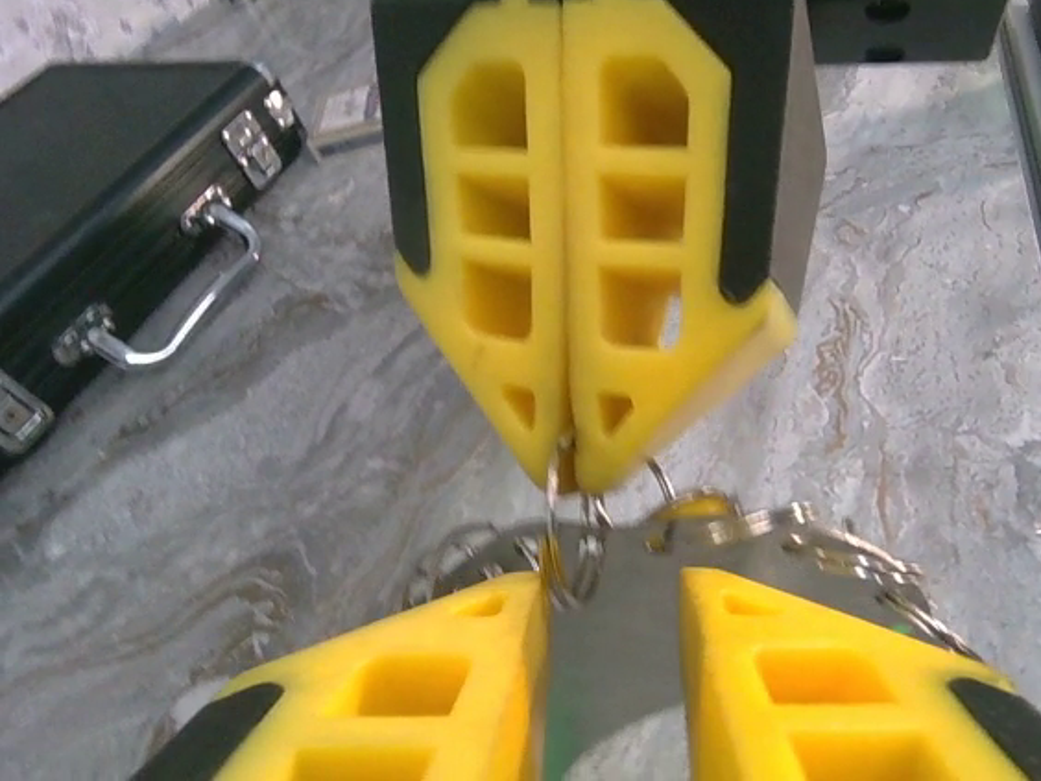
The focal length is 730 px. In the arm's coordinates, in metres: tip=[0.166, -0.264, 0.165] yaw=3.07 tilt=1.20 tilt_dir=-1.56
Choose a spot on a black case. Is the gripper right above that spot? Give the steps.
Black case: pixel (113, 148)
Going straight down, the gripper lands: below the image
Offset right in the image ~ -0.297 m
Offset up in the image ~ 0.311 m
Image right, in the arm's axes = (cos(yaw), sin(yaw)) = (cos(3.07), sin(3.07)) = (-0.997, 0.072)
Image up, in the arm's axes = (-sin(yaw), cos(yaw)) = (-0.072, -0.997)
Move = offset right * image right + offset up * image up = -0.297 * (-0.997, 0.072) + 0.311 * (-0.072, -0.997) = (0.274, -0.331) m
New position = tip + move = (0.166, -0.264) + (0.274, -0.331) = (0.440, -0.595) m
Distance to move = sqrt(0.274**2 + (-0.331)**2) = 0.430 m
Lined up (within 0.02 m)? 0.430 >= 0.02, so no
